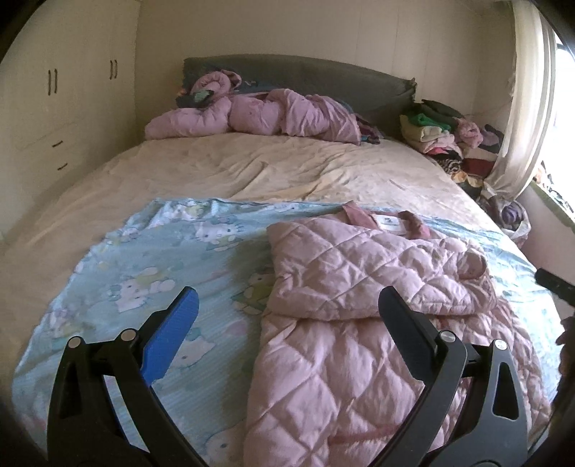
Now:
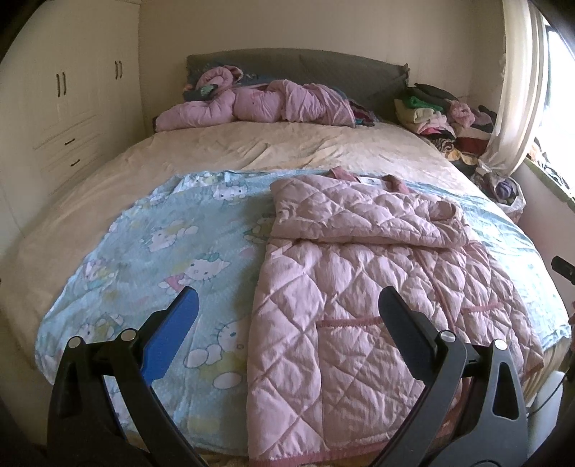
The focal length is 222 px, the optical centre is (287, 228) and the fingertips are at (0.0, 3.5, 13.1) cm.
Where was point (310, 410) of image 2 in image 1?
out of view
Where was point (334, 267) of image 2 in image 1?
[352, 363]
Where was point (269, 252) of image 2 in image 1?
[266, 337]
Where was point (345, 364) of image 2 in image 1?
out of view
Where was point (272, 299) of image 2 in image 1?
[272, 412]
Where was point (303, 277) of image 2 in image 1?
[312, 380]
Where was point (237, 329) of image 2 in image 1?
[227, 440]
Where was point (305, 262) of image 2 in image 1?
[314, 357]
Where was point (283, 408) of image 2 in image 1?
out of view
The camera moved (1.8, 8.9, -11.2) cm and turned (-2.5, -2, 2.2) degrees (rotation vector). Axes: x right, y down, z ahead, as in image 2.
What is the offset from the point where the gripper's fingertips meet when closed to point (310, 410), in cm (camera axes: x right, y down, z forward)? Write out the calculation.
Match in image 1: out of view, so can't triangulate
Depth by eye: about 18.3 cm
Right of the camera: about 2.6 cm
Down from the camera: about 20.2 cm
Offset = (right, down, depth) - fingertips = (2.6, 20.2, 18.3) - (0.0, 3.5, 13.1) = (2.6, 16.7, 5.2) cm
Is that point where the fingertips would close? no
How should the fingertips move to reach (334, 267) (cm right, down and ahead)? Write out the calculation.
Match in image 1: (352, 363)
Lens distortion: too large to triangulate
Depth by eye: about 34.0 cm
Right of the camera: about 7.5 cm
Down from the camera: about 6.1 cm
Offset = (right, down, depth) - fingertips = (7.5, 6.1, 34.0) - (0.0, 3.5, 13.1) = (7.5, 2.6, 20.9) cm
Is that point where the fingertips would close? no
